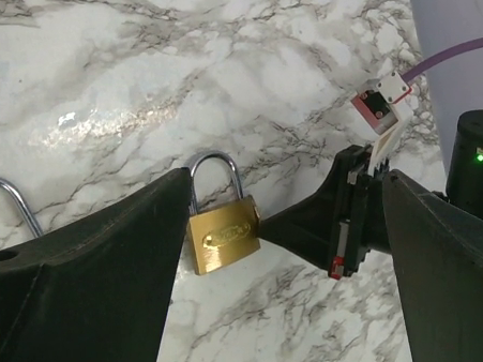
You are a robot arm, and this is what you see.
> Am I to the right of the brass padlock seen at (223, 232), meaning I should slide left? Yes or no?
Yes.
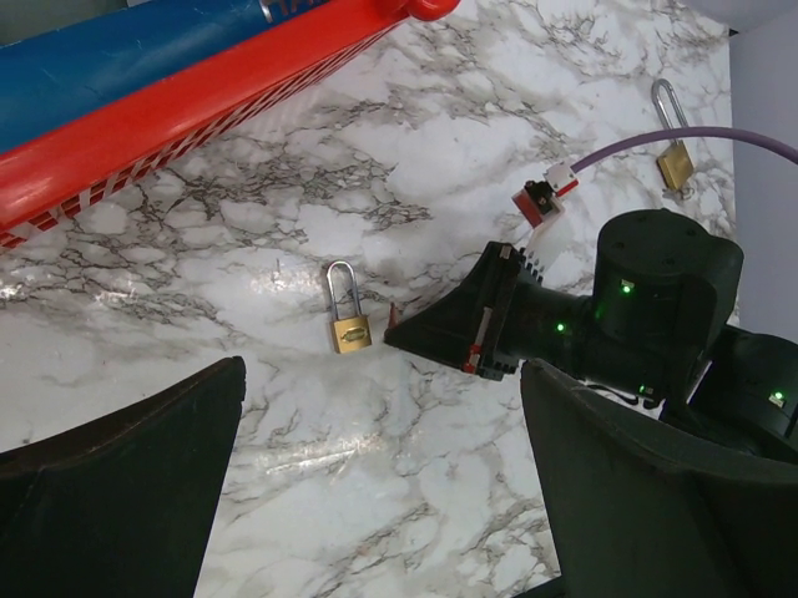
> Am I to the right of the brass padlock seen at (350, 330), meaning I should slide left? Yes or no?
Yes.
